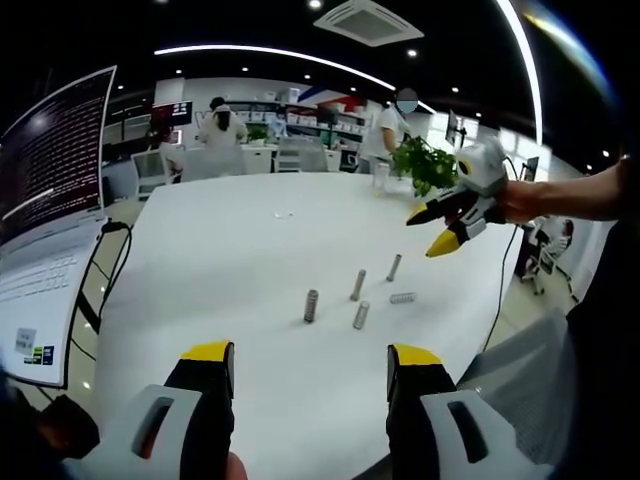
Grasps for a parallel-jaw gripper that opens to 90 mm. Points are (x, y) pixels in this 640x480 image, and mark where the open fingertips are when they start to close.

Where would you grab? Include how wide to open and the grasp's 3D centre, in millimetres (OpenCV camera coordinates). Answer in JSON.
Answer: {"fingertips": [[298, 313], [322, 304]], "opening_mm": 38, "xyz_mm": [-5, 82, 287]}

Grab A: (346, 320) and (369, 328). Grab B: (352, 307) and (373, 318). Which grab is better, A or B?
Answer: B

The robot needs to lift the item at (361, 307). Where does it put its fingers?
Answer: [[350, 312], [372, 319]]

